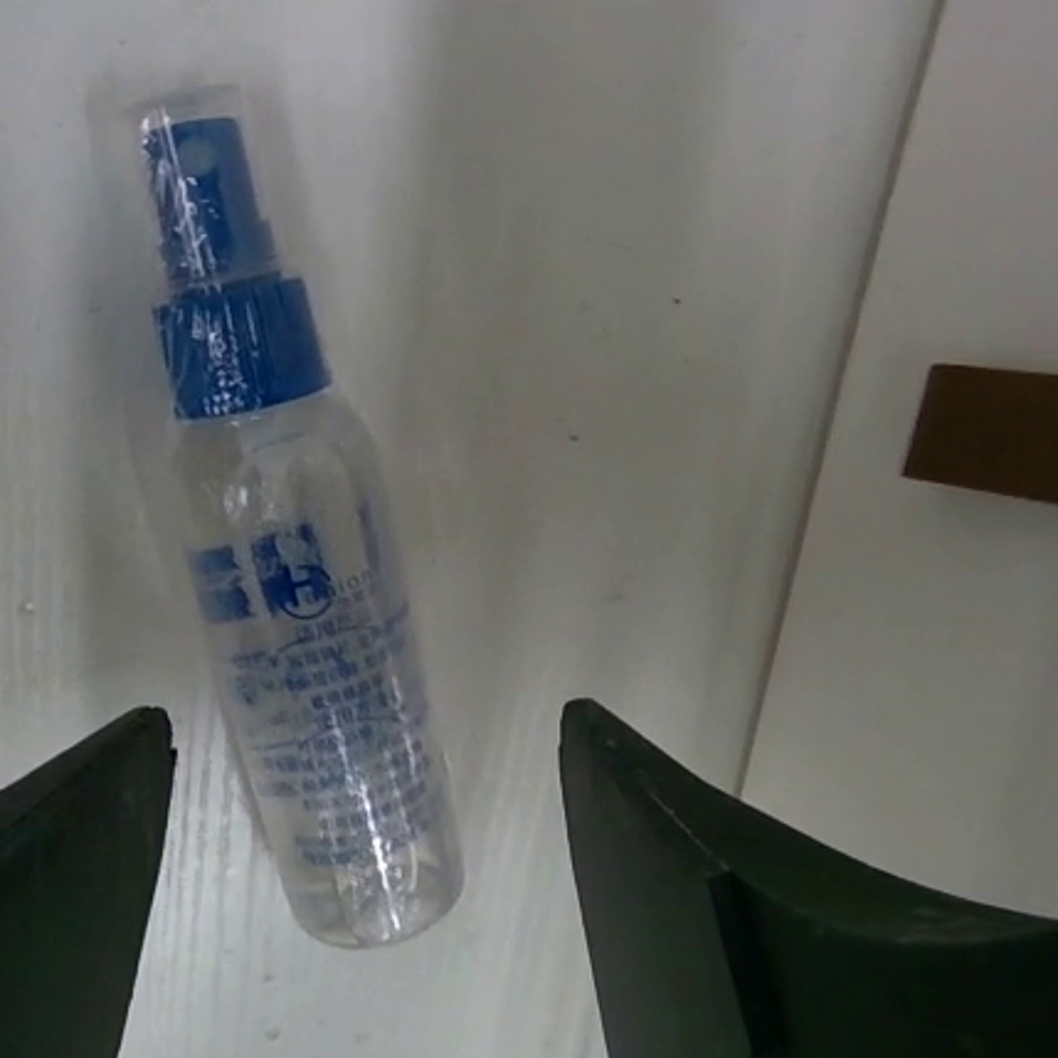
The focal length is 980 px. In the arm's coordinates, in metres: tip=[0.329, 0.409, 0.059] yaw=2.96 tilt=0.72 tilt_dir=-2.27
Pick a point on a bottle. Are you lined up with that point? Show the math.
Bottle: pixel (292, 561)
Where the gripper would land, going straight down: (336, 697)
Error right in the image ~ -0.007 m
Error up in the image ~ 0.024 m
Image right, in the arm's axes = (cos(yaw), sin(yaw)) = (cos(2.96), sin(2.96)) = (-0.984, 0.181)
Image up, in the arm's axes = (-sin(yaw), cos(yaw)) = (-0.181, -0.984)
Move = error right * image right + error up * image up = -0.007 * (-0.984, 0.181) + 0.024 * (-0.181, -0.984) = (0.003, -0.025) m
Goal = tip + move = (0.329, 0.409) + (0.003, -0.025) = (0.332, 0.384) m
Length of the move = sqrt(0.003**2 + (-0.025)**2) = 0.025 m
Lined up (within 0.02 m)? 0.025 >= 0.02, so no
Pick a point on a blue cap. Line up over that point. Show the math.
Blue cap: pixel (237, 334)
Where the gripper would land, going straight down: (336, 697)
Error right in the image ~ -0.016 m
Error up in the image ~ 0.058 m
Image right, in the arm's axes = (cos(yaw), sin(yaw)) = (cos(2.96), sin(2.96)) = (-0.984, 0.181)
Image up, in the arm's axes = (-sin(yaw), cos(yaw)) = (-0.181, -0.984)
Move = error right * image right + error up * image up = -0.016 * (-0.984, 0.181) + 0.058 * (-0.181, -0.984) = (0.005, -0.060) m
Goal = tip + move = (0.329, 0.409) + (0.005, -0.060) = (0.334, 0.349) m
Length of the move = sqrt(0.005**2 + (-0.060)**2) = 0.060 m
Lined up to begin with (within 0.02 m)? 0.060 >= 0.02, so no
